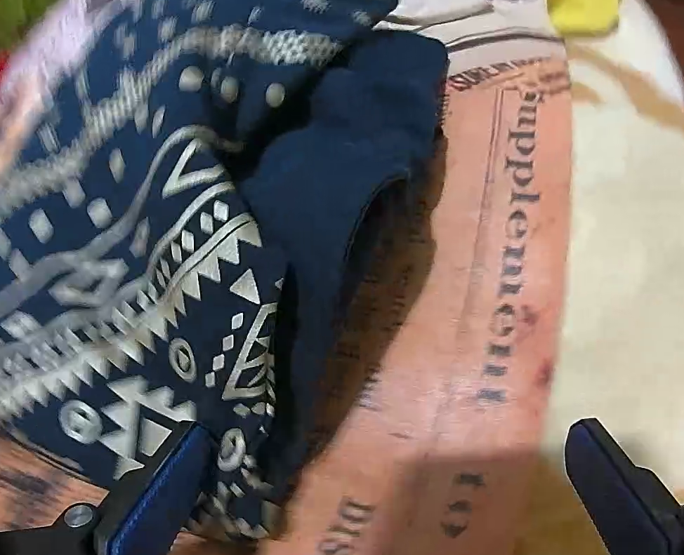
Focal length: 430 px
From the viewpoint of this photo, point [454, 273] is 6.0 inches away.
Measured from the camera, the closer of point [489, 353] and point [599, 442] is point [599, 442].
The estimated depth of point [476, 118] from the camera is 6.9 inches.
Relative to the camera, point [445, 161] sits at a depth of 6.8 inches.
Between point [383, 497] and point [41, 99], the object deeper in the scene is point [41, 99].
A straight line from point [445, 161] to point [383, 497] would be 5.1 inches long.
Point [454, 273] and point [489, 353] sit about 1.3 inches from each other.
